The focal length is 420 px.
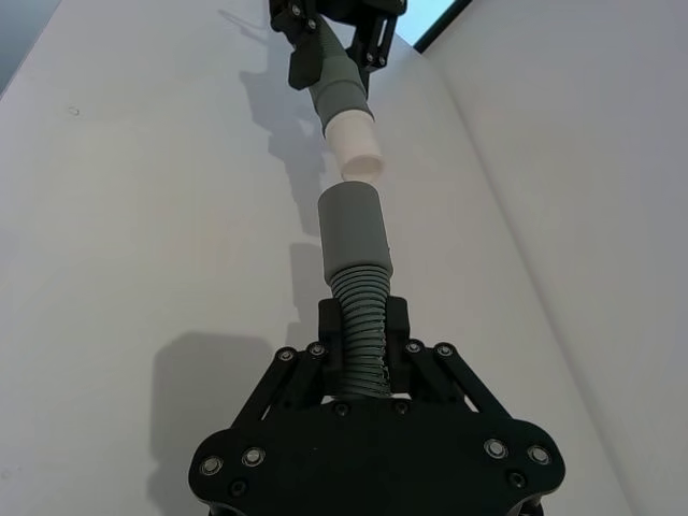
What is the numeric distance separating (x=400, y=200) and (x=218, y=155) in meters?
0.185

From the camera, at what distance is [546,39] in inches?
25.30

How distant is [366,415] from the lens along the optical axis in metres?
0.118

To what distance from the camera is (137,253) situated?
198 mm

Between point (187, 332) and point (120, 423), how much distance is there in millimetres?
47

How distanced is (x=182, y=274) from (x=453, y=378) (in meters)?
0.135

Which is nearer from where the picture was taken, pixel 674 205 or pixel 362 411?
pixel 362 411

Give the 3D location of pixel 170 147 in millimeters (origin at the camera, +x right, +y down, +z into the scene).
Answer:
(-101, -65, 249)

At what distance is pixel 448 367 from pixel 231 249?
0.139 meters

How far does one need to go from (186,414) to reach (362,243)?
0.097 meters

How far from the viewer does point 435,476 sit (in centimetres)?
10.0

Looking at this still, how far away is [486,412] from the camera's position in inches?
4.99

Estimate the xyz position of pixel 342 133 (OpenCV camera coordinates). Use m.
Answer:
(0.001, -0.062, 0.209)

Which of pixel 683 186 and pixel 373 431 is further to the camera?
pixel 683 186

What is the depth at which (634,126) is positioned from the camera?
0.490 metres

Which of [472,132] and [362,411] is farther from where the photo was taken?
[472,132]

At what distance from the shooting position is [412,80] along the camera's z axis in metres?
0.664

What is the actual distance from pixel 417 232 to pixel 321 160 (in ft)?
0.357

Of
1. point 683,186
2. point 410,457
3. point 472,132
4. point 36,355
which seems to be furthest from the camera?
point 472,132

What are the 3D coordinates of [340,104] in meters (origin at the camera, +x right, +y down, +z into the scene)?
(-0.001, -0.077, 0.213)

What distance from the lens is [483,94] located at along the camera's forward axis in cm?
72.4

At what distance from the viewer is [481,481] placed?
99mm

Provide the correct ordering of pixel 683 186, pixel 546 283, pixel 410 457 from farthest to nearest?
pixel 546 283
pixel 683 186
pixel 410 457
